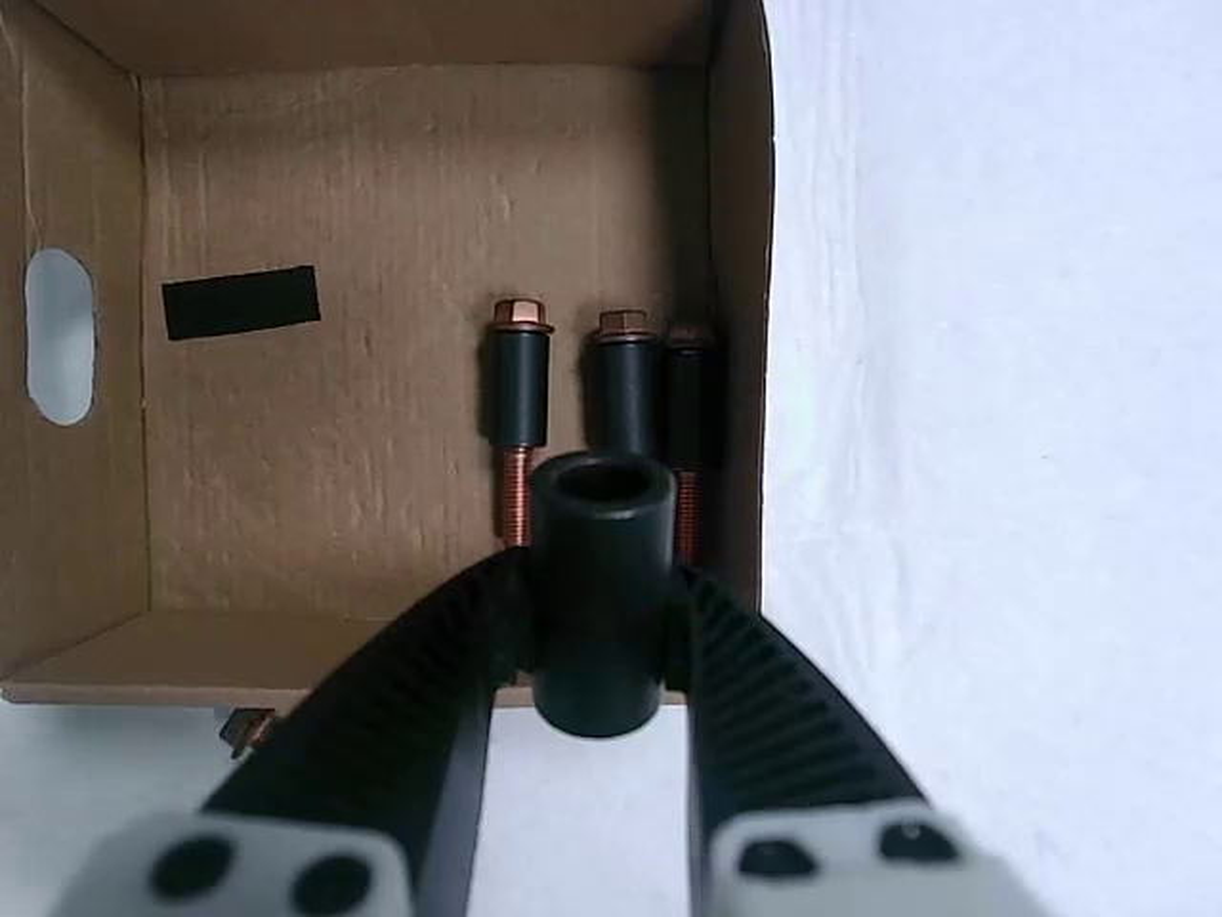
est. length of the black sleeve:
4.4 centimetres
width (the black sleeve):
2.0 centimetres
depth to the black sleeve:
12.4 centimetres
the hand-hole camera distance:
27.1 centimetres
3D dist the cardboard box at (736, 289) to the black strip at (237, 300):
15.2 centimetres
